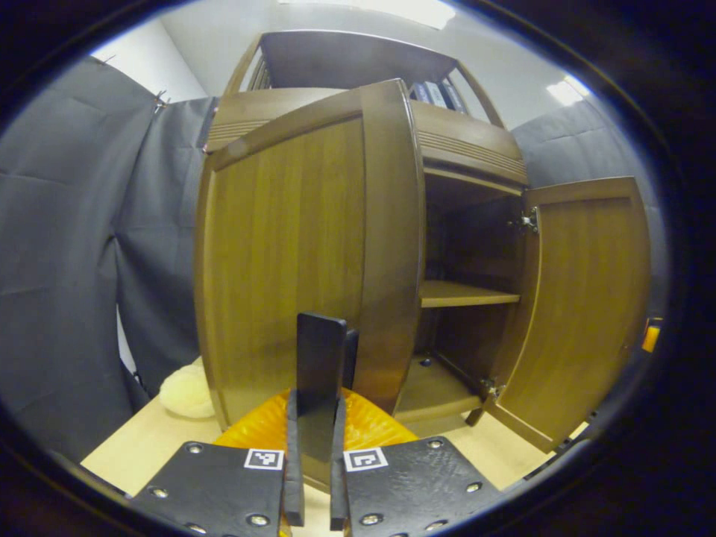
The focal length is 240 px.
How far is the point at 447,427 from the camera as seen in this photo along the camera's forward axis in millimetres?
447

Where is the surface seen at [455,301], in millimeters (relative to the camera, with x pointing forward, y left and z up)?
(373, -164, -60)

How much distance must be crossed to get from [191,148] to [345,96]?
39.93 inches

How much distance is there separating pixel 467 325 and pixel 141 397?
132.2 centimetres

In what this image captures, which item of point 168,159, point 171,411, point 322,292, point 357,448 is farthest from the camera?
point 168,159

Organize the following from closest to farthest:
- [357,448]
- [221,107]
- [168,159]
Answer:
[357,448] < [221,107] < [168,159]

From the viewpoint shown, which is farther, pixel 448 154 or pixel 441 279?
pixel 441 279

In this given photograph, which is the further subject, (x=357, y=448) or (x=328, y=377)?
(x=328, y=377)

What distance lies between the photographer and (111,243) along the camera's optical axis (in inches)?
22.71

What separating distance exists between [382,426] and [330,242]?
0.13 meters

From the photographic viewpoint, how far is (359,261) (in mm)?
153

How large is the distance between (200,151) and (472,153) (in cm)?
101.4

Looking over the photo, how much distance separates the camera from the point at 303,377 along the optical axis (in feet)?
0.42

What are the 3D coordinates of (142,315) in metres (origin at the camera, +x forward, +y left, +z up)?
(0.681, 0.883, -0.224)

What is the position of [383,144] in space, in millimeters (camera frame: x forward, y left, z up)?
(135, -21, 90)

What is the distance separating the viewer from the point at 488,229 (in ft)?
1.70

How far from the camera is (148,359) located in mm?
691

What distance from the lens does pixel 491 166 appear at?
347mm

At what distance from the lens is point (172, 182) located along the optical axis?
709 mm

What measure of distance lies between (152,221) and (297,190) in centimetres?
93.4

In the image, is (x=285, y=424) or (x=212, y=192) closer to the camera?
(x=285, y=424)

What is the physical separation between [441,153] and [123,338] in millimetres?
1276

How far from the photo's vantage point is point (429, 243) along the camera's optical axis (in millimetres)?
726
